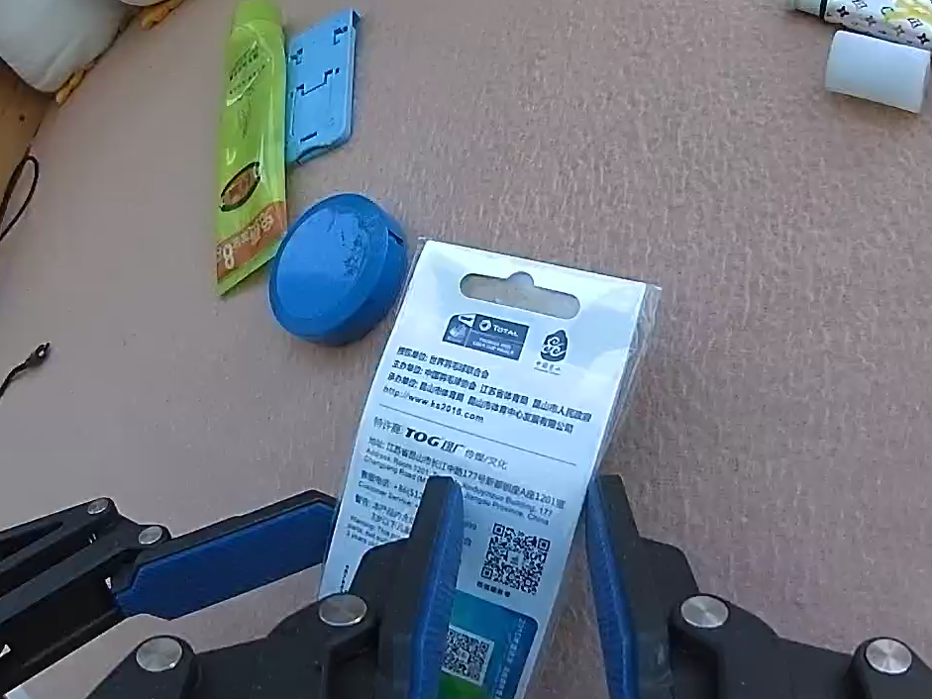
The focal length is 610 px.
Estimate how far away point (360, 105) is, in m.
0.226
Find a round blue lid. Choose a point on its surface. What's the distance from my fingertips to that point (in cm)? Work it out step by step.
Where the fingertips would meet: at (526, 506), depth ≈ 12.9 cm
Round blue lid: at (339, 269), depth ≈ 18.3 cm
Ahead = object depth - fingertip depth = 18.3 - 12.9 = 5.4 cm
Right of the fingertips ≈ -5.8 cm
Down from the fingertips ≈ -5.8 cm
Straight-line distance = sqrt(ahead^2 + right^2 + down^2) = sqrt(5.4^2 + (-5.8)^2 + (-5.8)^2) = 9.8 cm
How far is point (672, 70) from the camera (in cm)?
17.4
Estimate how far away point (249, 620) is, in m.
0.177
